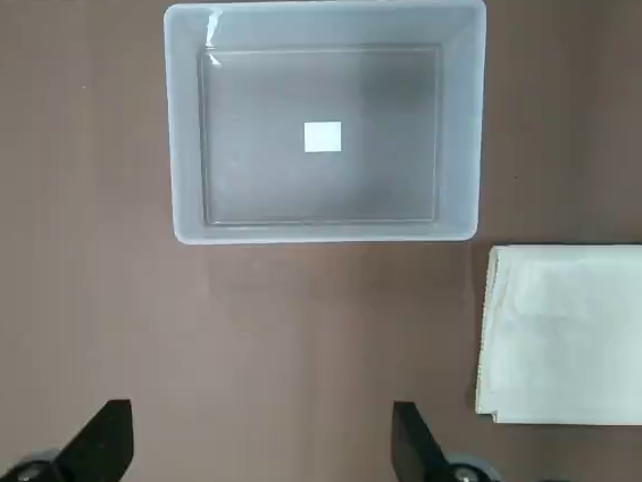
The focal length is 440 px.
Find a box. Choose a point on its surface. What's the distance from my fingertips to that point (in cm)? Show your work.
Where the fingertips would meet: at (265, 408), depth: about 15.6 cm
Box: at (185, 123), depth: about 49.4 cm
Ahead = object depth - fingertip depth = 49.4 - 15.6 = 33.8 cm
Right of the fingertips: about -10.7 cm
Down from the fingertips: about -21.0 cm
Total distance = sqrt(ahead^2 + right^2 + down^2) = sqrt(33.8^2 + (-10.7)^2 + (-21.0)^2) = 41.2 cm
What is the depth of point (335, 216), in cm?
56.9
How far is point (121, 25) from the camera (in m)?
0.54
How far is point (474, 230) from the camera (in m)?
0.47
